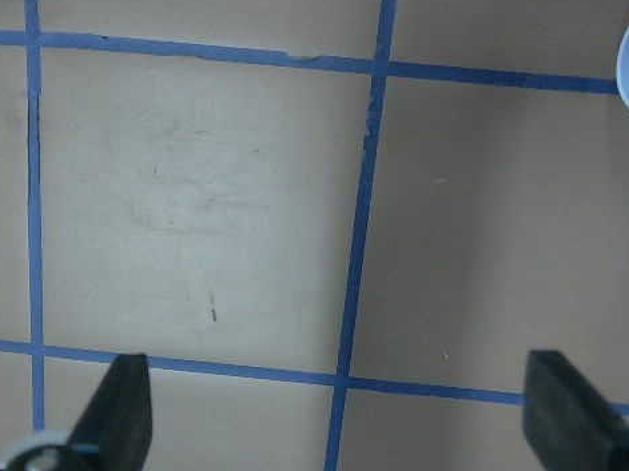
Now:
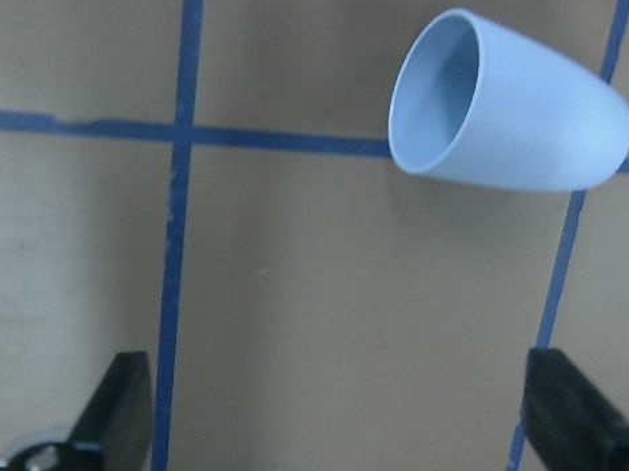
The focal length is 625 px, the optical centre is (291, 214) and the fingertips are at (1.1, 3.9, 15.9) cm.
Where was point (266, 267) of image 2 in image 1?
[443, 177]
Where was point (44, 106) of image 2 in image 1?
[280, 46]
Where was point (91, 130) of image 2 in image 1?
[312, 64]
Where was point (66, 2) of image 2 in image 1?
out of view
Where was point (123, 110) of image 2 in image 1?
[336, 49]
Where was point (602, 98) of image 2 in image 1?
out of view
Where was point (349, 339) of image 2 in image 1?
[510, 244]
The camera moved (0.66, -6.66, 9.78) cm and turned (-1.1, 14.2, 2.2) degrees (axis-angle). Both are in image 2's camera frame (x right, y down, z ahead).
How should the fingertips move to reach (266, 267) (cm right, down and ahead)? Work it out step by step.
Match in image 1: (443, 177)
Lens distortion: small
Corrected for the turn = (443, 177) rotated by (1.1, -14.2, -2.2) degrees = (284, 163)
Parallax in y = 163 - 267 = -104 px
Pixels from centre = 163 - 214 = -51 px
Depth = (focal length * move down - pixels from centre * move ahead) / parallax = (625 * (-6.66) - (-51) * 9.78) / (-104) = (-4162.5 - (-498.78)) / (-104) = -3663.72 / (-104) = 35.2 cm
Right of the camera = (x - centre x) * depth / focal length = (266 - 291) * 35.2 / 625 = -1.4 cm
Down from the camera = (y - centre y) * depth / focal length = (267 - 214) * 35.2 / 625 = 3.0 cm
From the fingertips = (right, down, depth) - fingertips = (-1.4, 3.0, 35.2) - (1.1, 3.9, 15.9) = (-2.5, -0.9, 19.3) cm
Is that point where the fingertips would close? no
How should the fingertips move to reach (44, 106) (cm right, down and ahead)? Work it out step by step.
Match in image 1: (280, 46)
Lens distortion: small
Corrected for the turn = (280, 46) rotated by (1.1, -14.2, -2.2) degrees = (114, 30)
Parallax in y = 30 - 106 = -76 px
Pixels from centre = 30 - 214 = -184 px
Depth = (focal length * move down - pixels from centre * move ahead) / parallax = (625 * (-6.66) - (-184) * 9.78) / (-76) = (-4162.5 - (-1799.52)) / (-76) = -2362.98 / (-76) = 31.1 cm
Right of the camera = (x - centre x) * depth / focal length = (44 - 291) * 31.1 / 625 = -12.3 cm
Down from the camera = (y - centre y) * depth / focal length = (106 - 214) * 31.1 / 625 = -5.4 cm
From the fingertips = (right, down, depth) - fingertips = (-12.3, -5.4, 31.1) - (1.1, 3.9, 15.9) = (-13.4, -9.3, 15.2) cm
Is that point where the fingertips would close? no
